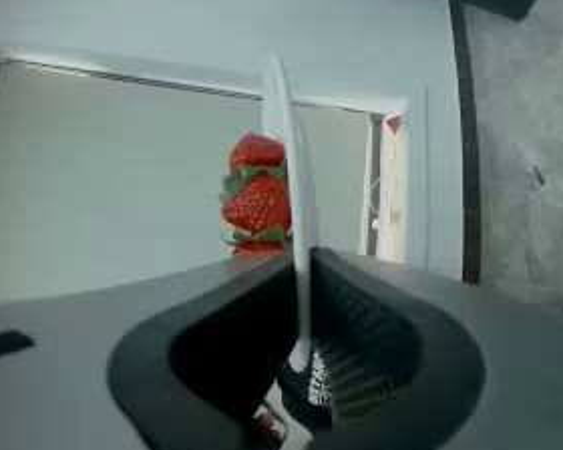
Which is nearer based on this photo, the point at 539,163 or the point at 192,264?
the point at 539,163

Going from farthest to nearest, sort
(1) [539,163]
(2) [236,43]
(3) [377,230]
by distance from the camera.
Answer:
(3) [377,230] > (2) [236,43] > (1) [539,163]

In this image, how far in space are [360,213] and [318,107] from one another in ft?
1.763

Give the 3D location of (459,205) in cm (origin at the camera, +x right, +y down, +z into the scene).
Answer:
(76.5, -4.1, 121.6)

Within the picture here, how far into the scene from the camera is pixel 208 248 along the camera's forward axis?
137.0 cm

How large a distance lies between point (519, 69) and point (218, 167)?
4.442ft

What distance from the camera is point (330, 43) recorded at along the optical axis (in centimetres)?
111.9

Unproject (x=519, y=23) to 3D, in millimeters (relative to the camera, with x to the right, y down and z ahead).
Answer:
(975, -731, 806)

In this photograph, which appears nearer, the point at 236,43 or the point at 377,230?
the point at 236,43

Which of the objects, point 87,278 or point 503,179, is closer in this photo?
point 503,179

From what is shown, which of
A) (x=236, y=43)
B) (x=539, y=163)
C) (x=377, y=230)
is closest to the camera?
(x=539, y=163)

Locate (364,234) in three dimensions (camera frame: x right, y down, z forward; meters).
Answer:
(0.380, 0.052, 1.412)

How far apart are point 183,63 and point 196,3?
31.1cm

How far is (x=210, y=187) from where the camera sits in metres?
1.345

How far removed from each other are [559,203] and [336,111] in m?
0.999

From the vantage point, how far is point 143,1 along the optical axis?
1.061 meters

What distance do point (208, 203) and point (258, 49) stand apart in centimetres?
70.5

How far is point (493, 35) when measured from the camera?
97.4cm

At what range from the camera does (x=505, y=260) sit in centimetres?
109.0

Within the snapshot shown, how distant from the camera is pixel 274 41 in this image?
3.629 feet

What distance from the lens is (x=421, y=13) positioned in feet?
3.735

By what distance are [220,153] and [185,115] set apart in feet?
0.792

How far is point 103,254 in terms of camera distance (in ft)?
4.397
